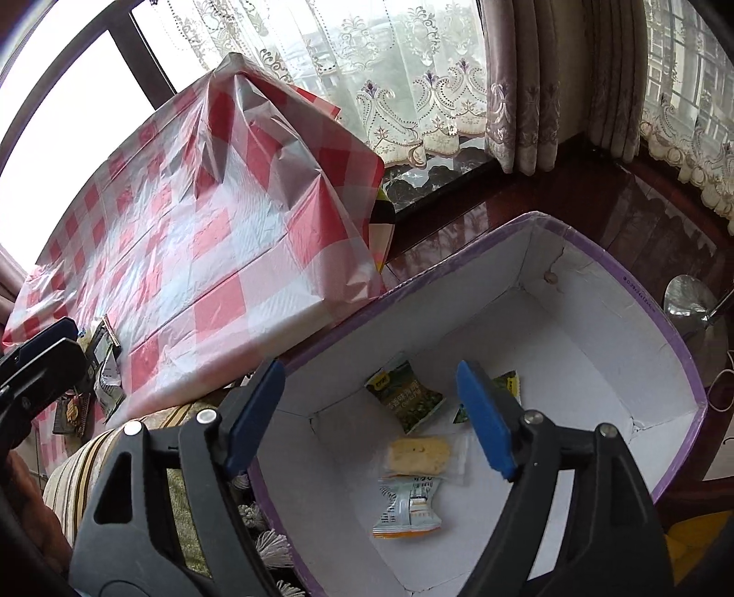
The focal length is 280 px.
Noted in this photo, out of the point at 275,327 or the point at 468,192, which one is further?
the point at 468,192

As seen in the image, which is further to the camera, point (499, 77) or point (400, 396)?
point (499, 77)

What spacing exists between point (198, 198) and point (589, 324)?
0.507 metres

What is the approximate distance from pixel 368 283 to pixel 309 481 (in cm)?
18.2

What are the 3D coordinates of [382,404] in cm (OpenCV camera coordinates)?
(1.1, 12.0, 26.8)

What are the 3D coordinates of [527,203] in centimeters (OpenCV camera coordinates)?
(63.0, -33.3, 98.2)

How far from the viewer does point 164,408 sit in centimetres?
17.2

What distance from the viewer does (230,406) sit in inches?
3.10

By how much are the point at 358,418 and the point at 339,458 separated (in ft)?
0.160

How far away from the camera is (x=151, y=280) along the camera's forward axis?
0.903ft

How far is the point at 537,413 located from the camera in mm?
73

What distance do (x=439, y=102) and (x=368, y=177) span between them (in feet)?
2.100

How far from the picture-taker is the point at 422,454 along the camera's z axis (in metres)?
0.224

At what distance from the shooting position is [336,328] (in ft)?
0.658

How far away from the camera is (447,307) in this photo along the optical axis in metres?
0.253

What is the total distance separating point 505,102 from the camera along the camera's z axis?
69.5 centimetres

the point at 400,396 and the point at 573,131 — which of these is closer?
the point at 400,396
